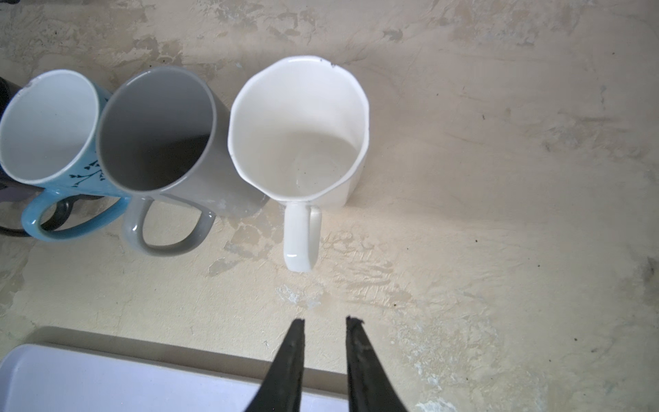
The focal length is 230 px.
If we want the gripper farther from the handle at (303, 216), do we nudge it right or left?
right
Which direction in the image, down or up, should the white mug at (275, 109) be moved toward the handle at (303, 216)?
down
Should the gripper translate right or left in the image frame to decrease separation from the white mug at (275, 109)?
left
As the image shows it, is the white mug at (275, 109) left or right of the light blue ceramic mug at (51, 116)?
right
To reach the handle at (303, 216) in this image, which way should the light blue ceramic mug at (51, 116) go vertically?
down
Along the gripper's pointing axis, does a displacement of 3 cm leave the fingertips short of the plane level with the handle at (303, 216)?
Yes.
